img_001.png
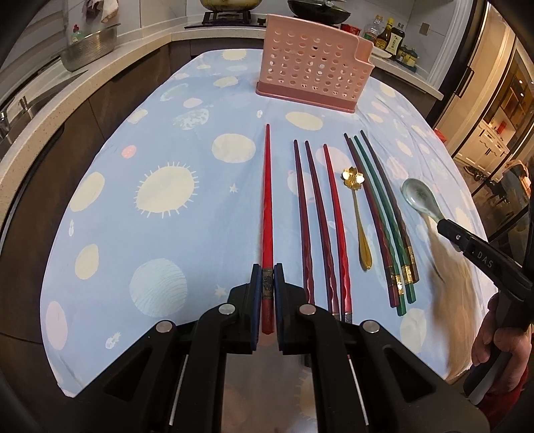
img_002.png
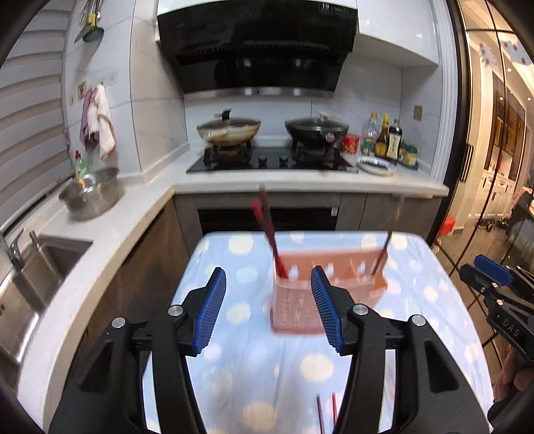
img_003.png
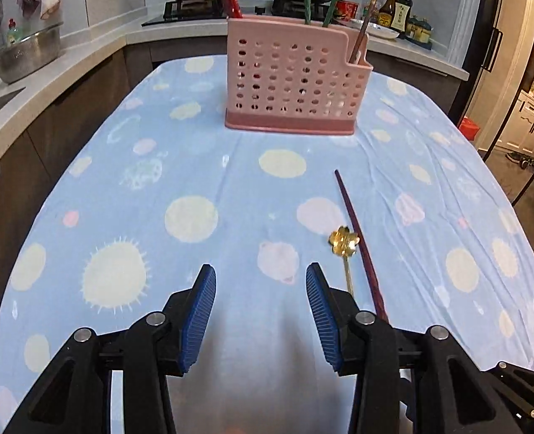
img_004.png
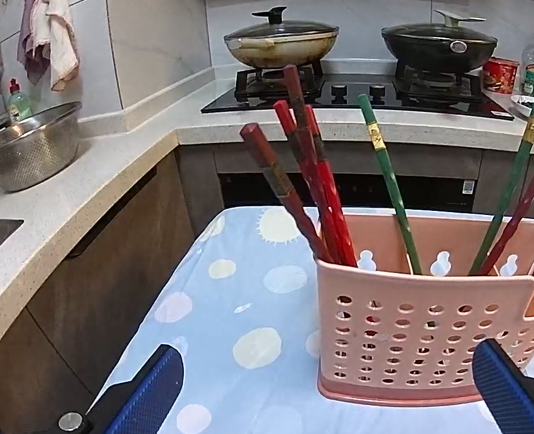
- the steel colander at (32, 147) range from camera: 0.576 m
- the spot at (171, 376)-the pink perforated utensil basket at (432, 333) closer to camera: the spot at (171, 376)
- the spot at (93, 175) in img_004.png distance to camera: 0.598 m
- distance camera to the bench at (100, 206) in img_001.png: 0.159 m
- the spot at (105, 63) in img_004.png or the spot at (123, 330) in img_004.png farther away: the spot at (105, 63) in img_004.png
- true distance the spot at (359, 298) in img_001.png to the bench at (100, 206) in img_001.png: 0.261 m
